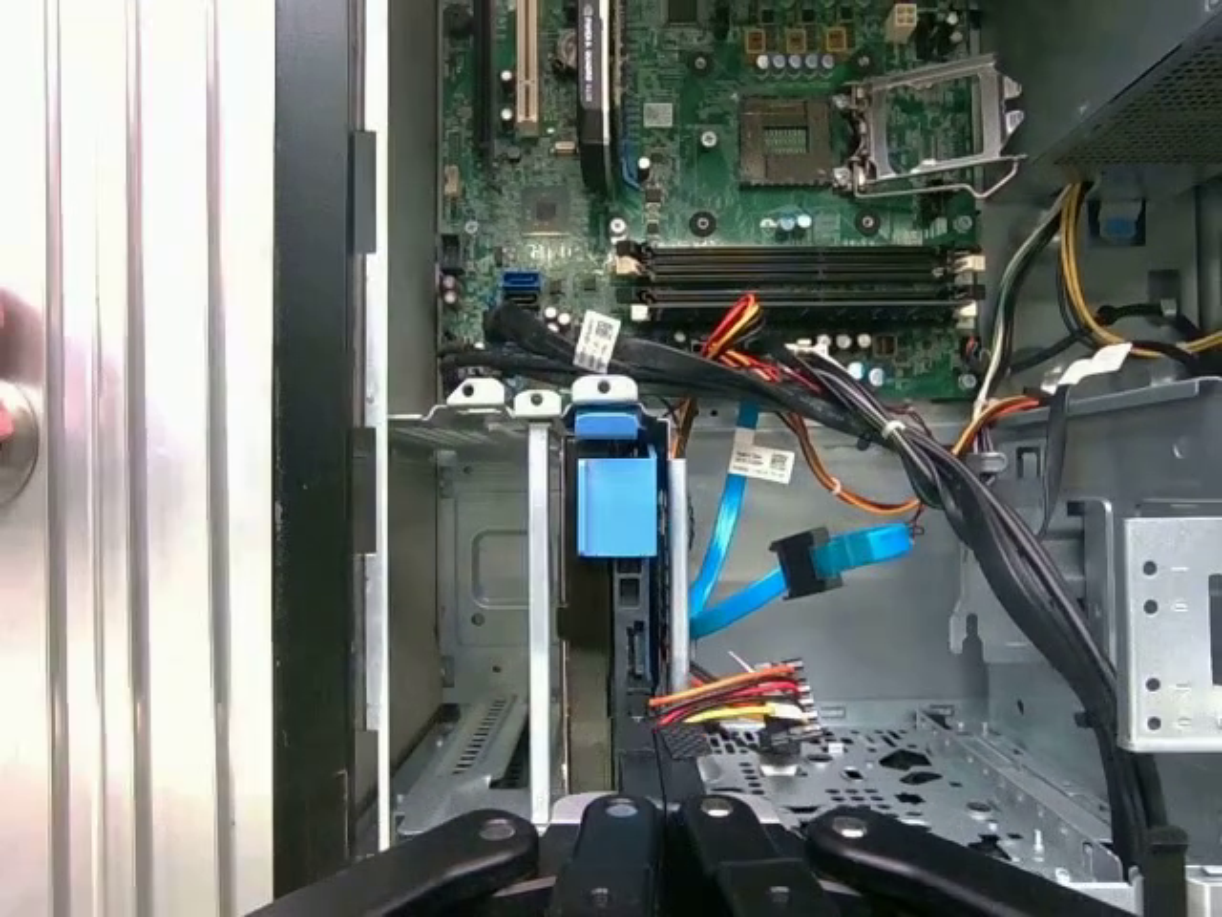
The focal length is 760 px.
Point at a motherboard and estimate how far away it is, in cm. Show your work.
Pixel: (652, 157)
Edges: (440, 199), (976, 199)
Size in pixels = 976 − 440 = 536 px
Physical size ≈ 24.4 cm
Depth = focal length × physical size ÷ size in pixels = 760 × 24.4 ÷ 536 = 34.6 cm
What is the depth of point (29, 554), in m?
0.363
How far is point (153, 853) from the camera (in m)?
0.359
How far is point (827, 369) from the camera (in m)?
0.296
